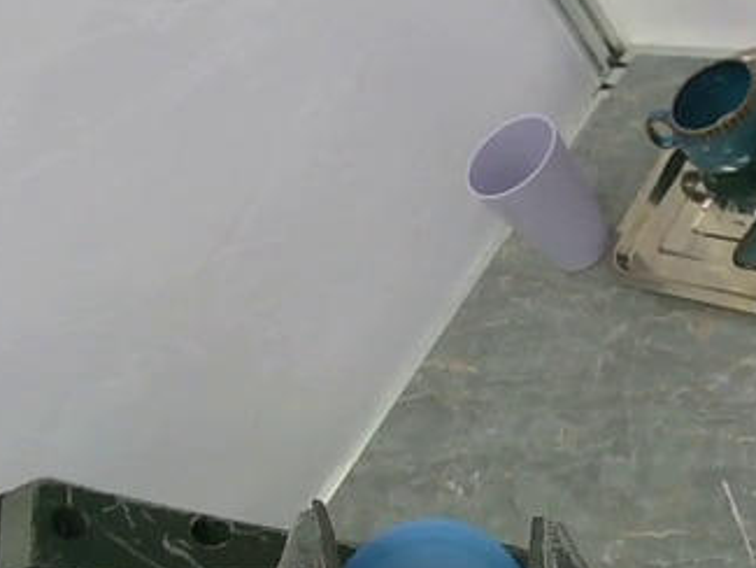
- If a bug swapped left and right in a detector, which object would it wrongly call the right one, the dark blue mug at (717, 119) or the lilac cup at (526, 178)?
(A) the lilac cup (B) the dark blue mug
- A
- Shifting my gaze from the dark blue mug at (717, 119) to the lilac cup at (526, 178) in this shot, do my eyes move right or left?
(A) right (B) left
- B
